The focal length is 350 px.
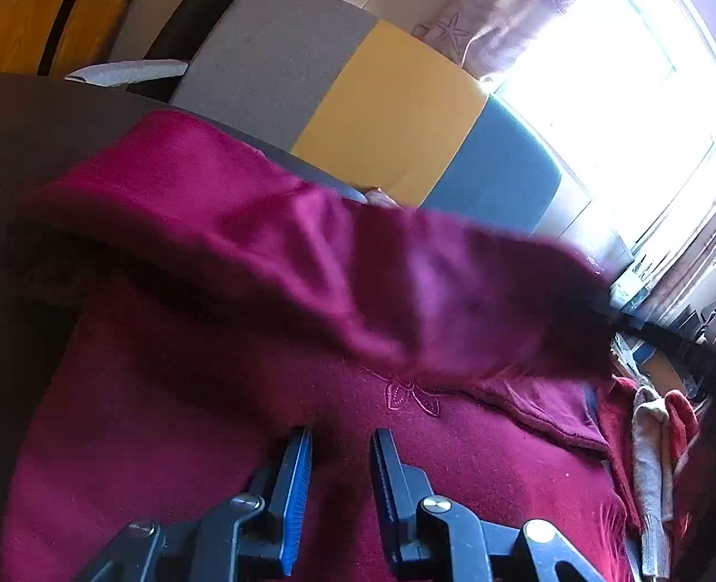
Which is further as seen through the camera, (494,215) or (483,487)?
(494,215)

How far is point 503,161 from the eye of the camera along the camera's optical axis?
916 mm

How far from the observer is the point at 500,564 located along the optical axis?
0.06 m

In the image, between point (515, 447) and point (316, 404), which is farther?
point (515, 447)

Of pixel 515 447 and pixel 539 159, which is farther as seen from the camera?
pixel 539 159

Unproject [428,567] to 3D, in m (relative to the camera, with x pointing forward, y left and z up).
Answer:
(0.057, -0.017, -0.060)

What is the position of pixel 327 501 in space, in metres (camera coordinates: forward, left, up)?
(0.105, 0.010, -0.073)

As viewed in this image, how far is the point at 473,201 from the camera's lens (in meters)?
0.96

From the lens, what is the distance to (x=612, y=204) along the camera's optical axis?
1252 mm

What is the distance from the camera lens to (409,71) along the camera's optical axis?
78.7cm

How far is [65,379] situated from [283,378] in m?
0.08

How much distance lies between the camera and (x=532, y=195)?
96.8 cm

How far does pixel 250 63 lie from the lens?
734mm

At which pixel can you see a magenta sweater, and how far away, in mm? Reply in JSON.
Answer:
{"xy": [213, 437], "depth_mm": 102}

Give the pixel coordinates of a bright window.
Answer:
[610,95]

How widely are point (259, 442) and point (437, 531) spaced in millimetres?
71

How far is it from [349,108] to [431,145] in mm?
238

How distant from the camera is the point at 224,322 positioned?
129 millimetres

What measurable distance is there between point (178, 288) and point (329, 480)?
9.5 cm
